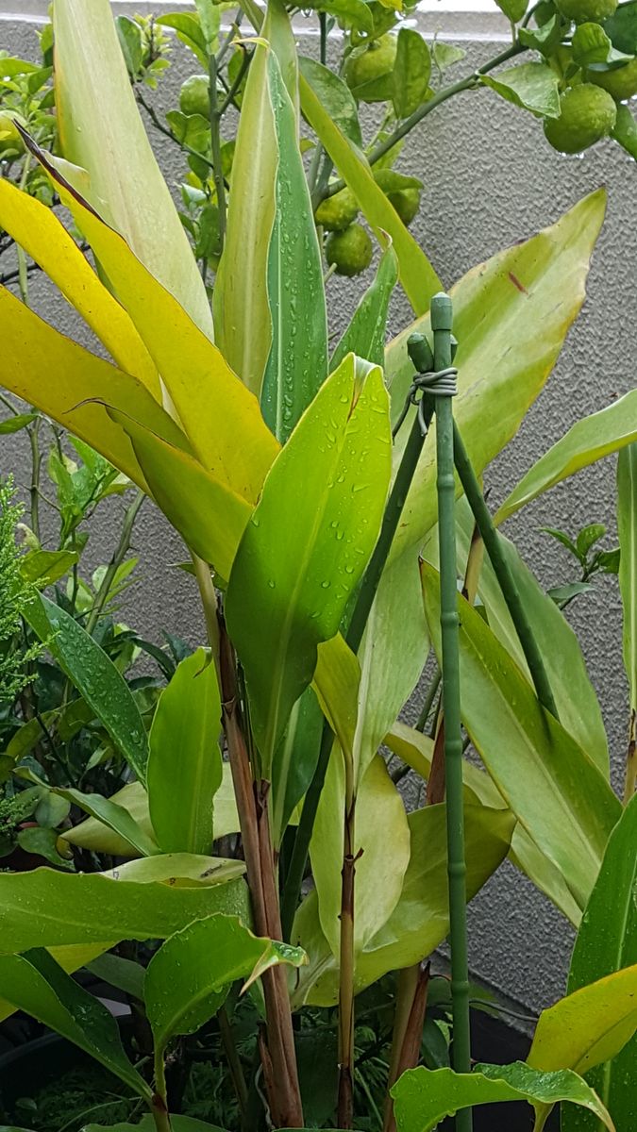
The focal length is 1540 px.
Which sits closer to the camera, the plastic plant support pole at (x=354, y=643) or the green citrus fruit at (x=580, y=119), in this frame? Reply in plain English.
The plastic plant support pole, by the look of it.

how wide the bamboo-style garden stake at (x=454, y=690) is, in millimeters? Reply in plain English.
Looks like 11 millimeters.

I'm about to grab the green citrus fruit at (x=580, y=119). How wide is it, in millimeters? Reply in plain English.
My estimate is 48 millimeters.

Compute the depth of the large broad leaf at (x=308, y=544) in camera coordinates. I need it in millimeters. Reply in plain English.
The camera is 914 millimeters from the large broad leaf at (x=308, y=544).

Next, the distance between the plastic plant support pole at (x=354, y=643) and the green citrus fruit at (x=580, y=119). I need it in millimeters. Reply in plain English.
About 525 millimeters, straight-line.

